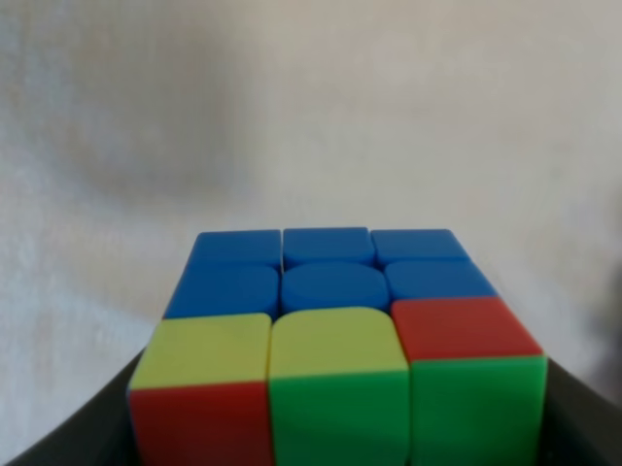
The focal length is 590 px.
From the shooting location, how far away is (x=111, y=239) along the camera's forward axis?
22.0cm

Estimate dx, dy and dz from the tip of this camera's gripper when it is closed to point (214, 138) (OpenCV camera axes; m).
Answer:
(-0.039, -0.062, 0.093)

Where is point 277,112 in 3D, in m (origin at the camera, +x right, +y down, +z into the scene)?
(-0.013, -0.044, 0.214)

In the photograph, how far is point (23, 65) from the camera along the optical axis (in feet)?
0.65

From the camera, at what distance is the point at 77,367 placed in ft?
0.77

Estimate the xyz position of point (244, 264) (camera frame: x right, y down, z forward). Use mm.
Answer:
(-12, 5, 104)

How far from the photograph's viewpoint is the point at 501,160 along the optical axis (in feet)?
0.76

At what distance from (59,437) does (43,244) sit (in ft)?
0.54

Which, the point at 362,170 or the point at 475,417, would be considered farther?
the point at 362,170

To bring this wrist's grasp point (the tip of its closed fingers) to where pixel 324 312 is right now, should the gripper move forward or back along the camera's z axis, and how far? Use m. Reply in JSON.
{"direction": "back", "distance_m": 0.034}

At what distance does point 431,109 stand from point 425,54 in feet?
0.06

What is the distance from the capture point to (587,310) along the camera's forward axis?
10.28 inches

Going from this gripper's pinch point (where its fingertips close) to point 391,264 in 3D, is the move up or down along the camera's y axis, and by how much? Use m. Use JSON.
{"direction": "up", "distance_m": 0.023}

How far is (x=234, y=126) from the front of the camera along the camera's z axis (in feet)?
0.70

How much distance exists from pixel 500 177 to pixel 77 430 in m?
0.20

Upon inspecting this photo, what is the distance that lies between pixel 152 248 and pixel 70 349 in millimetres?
52

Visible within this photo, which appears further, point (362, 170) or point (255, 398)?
point (362, 170)

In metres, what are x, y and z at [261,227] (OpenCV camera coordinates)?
(-0.020, -0.002, 0.227)

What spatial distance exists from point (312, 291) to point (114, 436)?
3.5cm

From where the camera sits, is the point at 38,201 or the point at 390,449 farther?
the point at 38,201

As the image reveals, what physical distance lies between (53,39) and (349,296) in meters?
0.16

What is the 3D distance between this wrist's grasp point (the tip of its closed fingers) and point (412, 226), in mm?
125

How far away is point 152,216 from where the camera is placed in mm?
219

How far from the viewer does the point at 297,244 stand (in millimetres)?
111

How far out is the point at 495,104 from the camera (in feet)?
0.74
